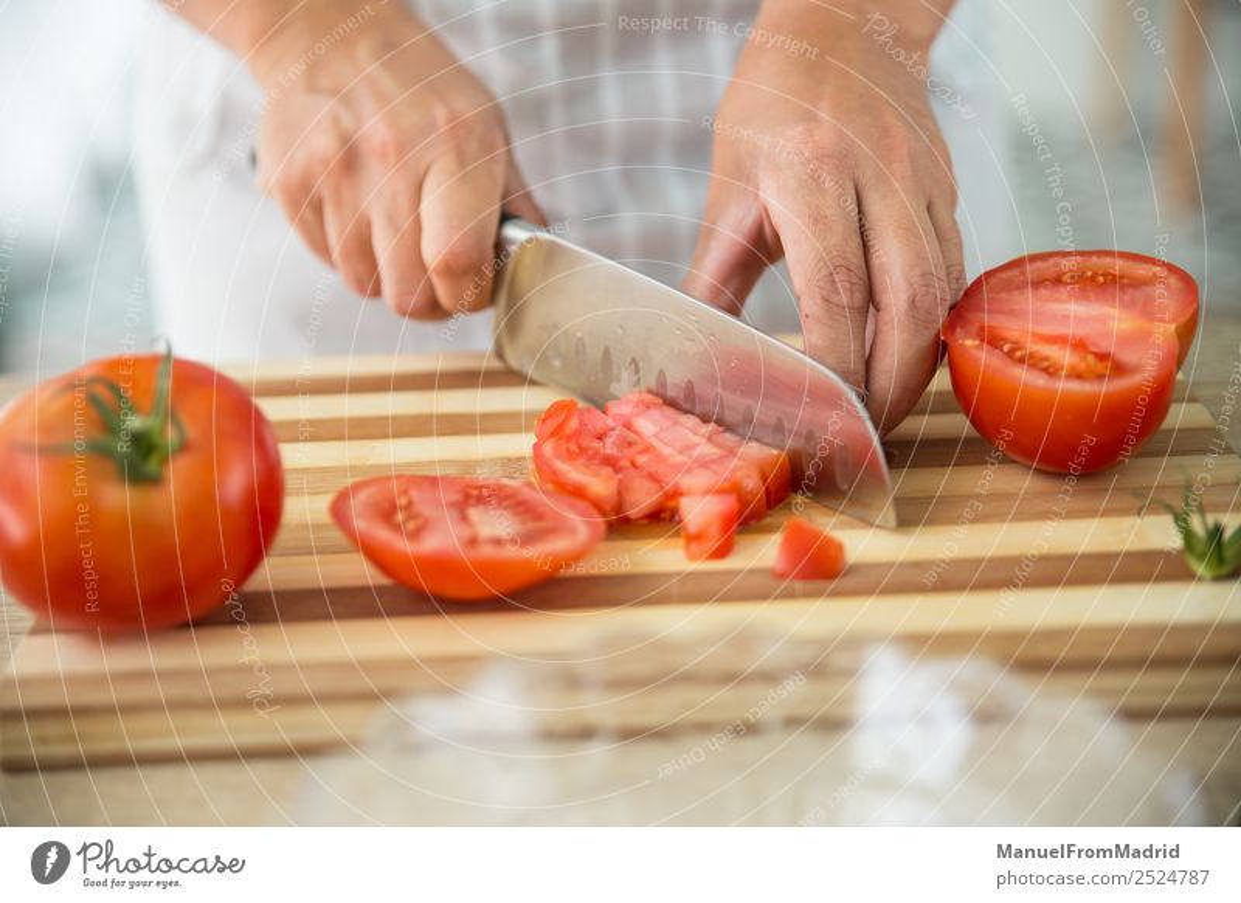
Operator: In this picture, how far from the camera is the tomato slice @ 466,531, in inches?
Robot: Close to 24.0 in.
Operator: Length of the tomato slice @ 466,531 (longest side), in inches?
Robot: It's 3.4 in long.
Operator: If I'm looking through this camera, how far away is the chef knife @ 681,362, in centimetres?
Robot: The camera is 65.2 cm from the chef knife @ 681,362.
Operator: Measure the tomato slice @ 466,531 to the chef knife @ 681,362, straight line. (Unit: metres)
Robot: Somewhere around 0.098 m.
